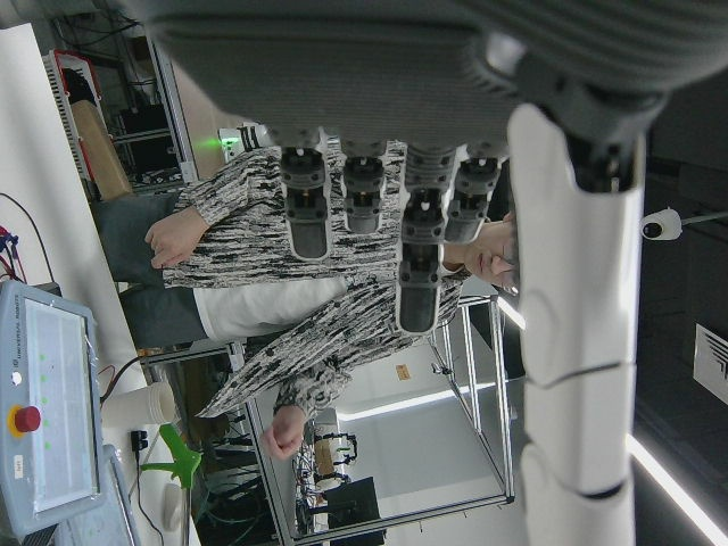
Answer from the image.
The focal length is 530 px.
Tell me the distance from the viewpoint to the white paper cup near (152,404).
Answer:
approximately 985 millimetres
